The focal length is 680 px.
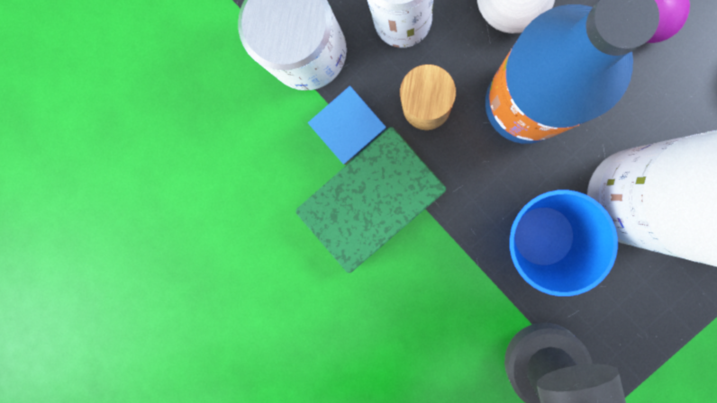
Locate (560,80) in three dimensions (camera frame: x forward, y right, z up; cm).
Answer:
(39.6, 11.9, 7.1)

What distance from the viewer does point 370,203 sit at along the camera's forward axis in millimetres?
593

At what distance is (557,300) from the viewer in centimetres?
61.5

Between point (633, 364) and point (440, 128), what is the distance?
0.909 ft

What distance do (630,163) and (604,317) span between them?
0.167 m

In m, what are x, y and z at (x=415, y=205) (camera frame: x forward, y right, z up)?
(0.589, 0.050, -0.004)

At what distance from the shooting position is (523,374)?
58.5cm

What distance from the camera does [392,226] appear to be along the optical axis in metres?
0.591

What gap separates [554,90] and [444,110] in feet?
0.461

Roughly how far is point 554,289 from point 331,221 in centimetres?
19.6

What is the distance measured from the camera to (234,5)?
2.101 feet

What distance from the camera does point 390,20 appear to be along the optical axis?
0.527 metres

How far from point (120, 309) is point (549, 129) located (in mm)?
432

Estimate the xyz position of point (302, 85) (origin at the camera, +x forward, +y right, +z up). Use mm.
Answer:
(605, -50, 103)

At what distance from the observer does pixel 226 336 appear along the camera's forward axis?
2.115ft

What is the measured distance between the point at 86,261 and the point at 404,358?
31.7 centimetres

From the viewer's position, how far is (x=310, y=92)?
2.082ft

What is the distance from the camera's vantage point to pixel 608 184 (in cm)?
54.6
